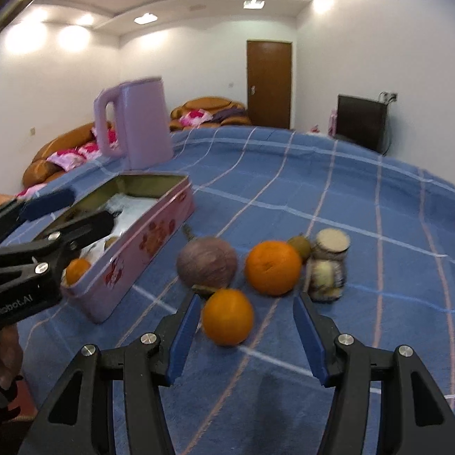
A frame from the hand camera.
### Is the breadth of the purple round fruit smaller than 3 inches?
Yes

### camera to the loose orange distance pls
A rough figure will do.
It's 5 inches away.

